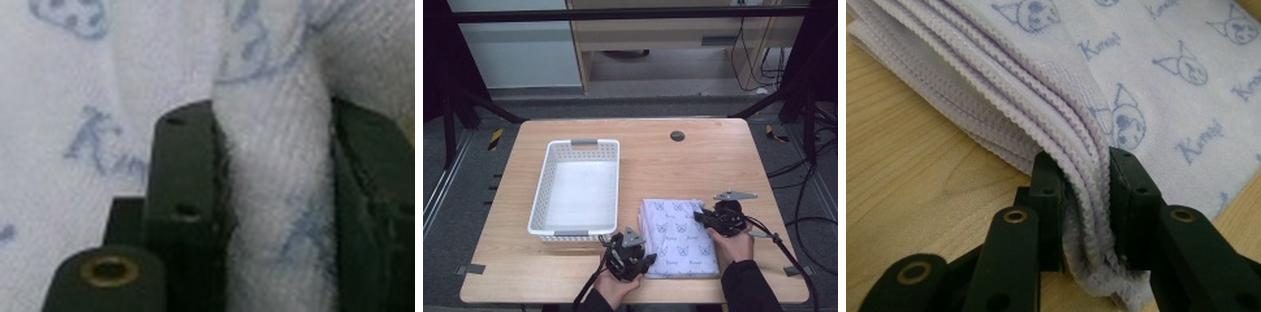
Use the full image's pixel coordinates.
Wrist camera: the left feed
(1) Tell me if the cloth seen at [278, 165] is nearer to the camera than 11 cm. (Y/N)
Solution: Y.
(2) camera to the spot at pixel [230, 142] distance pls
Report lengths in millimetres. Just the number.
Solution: 85
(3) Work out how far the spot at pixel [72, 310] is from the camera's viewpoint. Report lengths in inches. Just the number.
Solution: 2.5
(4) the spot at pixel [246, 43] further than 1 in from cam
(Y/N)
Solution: Y.
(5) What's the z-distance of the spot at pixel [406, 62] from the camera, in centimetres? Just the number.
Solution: 8.9
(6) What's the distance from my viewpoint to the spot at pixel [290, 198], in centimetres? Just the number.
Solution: 8.1
